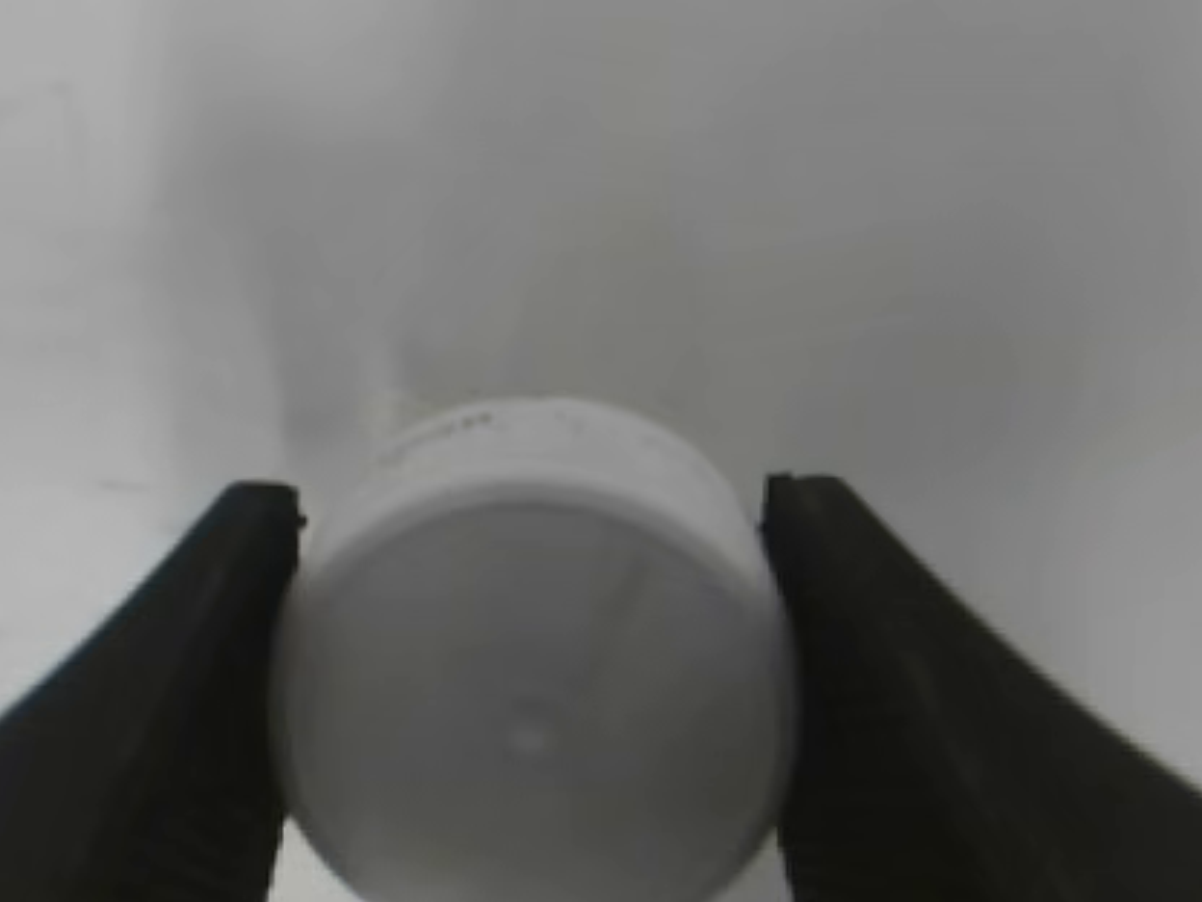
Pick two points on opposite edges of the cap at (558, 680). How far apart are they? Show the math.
Real size ≈ 3.7 cm
Edge pixels: (273, 680), (793, 680)
Apparent size = 793 - 273 = 520 px
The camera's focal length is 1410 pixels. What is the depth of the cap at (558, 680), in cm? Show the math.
Depth = focal length · real size / apparent size = 1410 · 3.7 / 520 = 10.0 cm
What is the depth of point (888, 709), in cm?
8.6
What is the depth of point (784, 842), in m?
0.11
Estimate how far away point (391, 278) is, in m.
0.12
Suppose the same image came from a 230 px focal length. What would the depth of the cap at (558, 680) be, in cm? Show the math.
Depth = focal length · real size / apparent size = 230 · 3.7 / 520 = 1.6 cm
